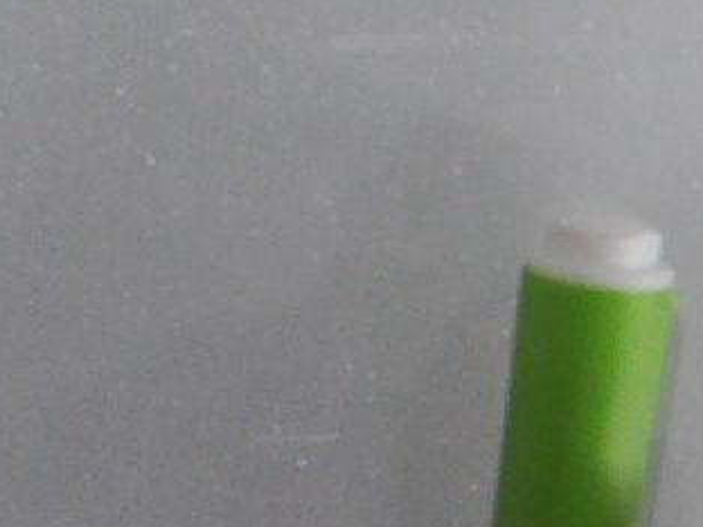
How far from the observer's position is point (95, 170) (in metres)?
0.126

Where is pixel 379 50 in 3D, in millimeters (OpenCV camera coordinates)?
(3, -22, 120)

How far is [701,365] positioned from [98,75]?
7.3cm

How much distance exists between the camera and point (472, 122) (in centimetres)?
12.0

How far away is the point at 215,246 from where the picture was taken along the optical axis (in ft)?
0.410

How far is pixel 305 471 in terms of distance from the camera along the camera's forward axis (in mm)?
127

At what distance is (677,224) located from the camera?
4.65 inches

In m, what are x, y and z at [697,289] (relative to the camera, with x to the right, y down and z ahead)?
(0.038, 0.003, 0.119)

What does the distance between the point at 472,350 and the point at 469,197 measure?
0.017m

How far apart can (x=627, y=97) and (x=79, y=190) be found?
0.060 m

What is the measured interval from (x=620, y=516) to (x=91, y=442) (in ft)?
0.198

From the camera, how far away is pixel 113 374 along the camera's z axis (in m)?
0.129

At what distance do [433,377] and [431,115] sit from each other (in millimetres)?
29

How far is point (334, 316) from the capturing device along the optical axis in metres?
0.124

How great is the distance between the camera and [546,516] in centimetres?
11.4

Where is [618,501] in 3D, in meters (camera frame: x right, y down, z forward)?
(0.028, 0.025, 0.113)

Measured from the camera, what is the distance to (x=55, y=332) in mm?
129
